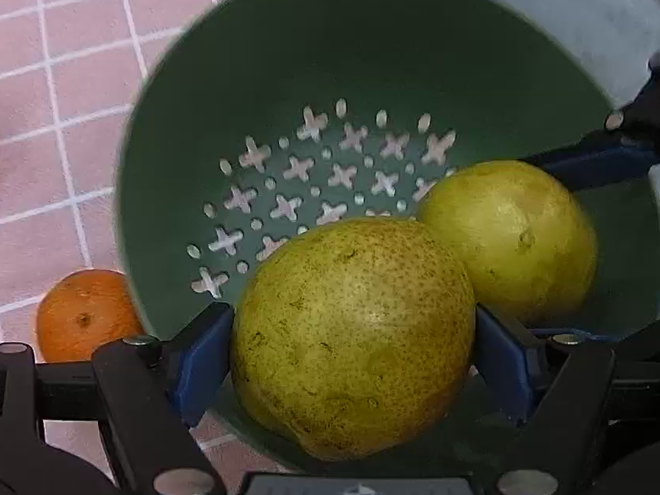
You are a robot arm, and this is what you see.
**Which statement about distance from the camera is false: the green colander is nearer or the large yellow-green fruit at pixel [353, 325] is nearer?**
the green colander is nearer

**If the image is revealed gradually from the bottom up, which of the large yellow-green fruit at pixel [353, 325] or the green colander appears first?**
the large yellow-green fruit

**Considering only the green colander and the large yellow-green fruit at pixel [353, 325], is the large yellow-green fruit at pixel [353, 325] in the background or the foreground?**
the foreground

